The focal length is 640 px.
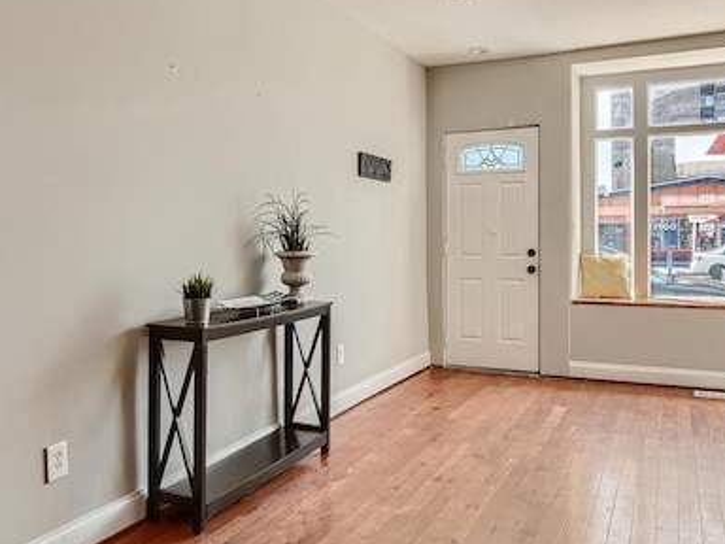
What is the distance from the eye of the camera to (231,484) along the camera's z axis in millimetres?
2812

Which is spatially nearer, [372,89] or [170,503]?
[170,503]

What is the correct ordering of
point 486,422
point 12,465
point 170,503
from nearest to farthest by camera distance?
point 12,465 < point 170,503 < point 486,422

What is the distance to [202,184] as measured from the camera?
2.98 m

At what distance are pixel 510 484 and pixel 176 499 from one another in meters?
1.46

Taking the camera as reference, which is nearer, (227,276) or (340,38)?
(227,276)

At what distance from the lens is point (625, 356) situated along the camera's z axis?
16.2ft

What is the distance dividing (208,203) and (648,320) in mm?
3501

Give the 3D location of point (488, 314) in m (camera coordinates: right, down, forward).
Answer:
(1.06, 0.35, 5.37)

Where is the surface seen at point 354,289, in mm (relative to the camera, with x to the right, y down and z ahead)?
(-51, 113, 4310)

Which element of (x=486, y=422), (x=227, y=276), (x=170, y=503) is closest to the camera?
(x=170, y=503)

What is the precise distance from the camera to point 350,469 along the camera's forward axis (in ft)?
10.7

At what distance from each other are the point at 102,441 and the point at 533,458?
2.05 metres

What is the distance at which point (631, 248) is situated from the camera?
5201 millimetres

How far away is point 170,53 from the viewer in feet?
9.05

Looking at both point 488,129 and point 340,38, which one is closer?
point 340,38

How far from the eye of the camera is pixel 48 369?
231 cm

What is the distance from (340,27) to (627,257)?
2.95 m

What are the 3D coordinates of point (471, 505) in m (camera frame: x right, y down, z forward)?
(0.47, 0.99, 2.80)

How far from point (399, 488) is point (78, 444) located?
138 centimetres

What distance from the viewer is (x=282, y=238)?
3440 mm

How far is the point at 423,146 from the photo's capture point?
5.42 m

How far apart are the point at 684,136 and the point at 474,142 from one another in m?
1.66
